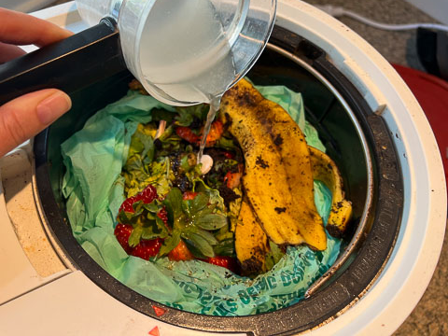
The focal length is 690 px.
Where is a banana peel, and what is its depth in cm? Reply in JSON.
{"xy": [274, 167], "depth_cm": 45.8}
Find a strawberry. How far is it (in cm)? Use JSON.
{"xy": [197, 137], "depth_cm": 48.5}
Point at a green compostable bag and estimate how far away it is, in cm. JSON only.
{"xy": [168, 274], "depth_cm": 42.1}
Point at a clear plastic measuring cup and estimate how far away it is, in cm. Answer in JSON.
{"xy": [150, 16], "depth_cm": 38.7}
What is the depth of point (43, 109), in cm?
35.3
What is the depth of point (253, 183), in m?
0.452
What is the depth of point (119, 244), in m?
0.423
